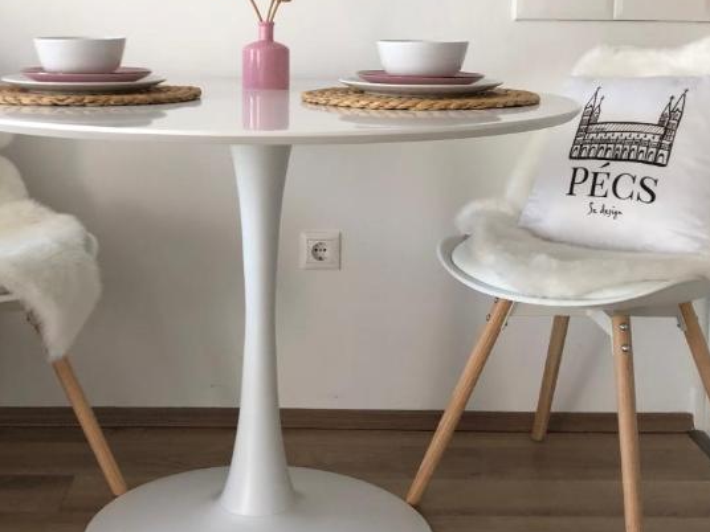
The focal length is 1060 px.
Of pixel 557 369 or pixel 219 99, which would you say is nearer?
pixel 219 99

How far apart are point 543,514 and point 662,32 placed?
1.00 m

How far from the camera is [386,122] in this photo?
133 centimetres

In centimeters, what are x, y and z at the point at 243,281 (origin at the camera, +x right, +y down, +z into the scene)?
(-24, 3, 231)

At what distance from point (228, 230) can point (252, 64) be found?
1.91 feet

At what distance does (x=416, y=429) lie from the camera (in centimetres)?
234

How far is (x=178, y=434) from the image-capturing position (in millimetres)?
2281

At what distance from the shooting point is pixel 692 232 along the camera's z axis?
6.21ft

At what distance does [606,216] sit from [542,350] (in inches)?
18.9

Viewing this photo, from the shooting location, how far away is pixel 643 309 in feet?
5.92

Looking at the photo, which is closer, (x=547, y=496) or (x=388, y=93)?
(x=388, y=93)

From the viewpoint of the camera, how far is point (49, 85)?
1.47 m

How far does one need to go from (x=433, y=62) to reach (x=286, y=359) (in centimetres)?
96

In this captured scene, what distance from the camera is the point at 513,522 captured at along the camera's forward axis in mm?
1939

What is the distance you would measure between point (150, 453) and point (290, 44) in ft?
2.91

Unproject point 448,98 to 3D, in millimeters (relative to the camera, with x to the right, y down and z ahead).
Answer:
(131, -236, 1488)

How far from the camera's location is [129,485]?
2.04 metres

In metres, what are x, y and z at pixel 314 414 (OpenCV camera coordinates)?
(-0.09, 0.32, 2.33)

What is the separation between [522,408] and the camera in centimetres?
237

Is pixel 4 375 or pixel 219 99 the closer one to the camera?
pixel 219 99

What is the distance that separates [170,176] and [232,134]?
1.05m
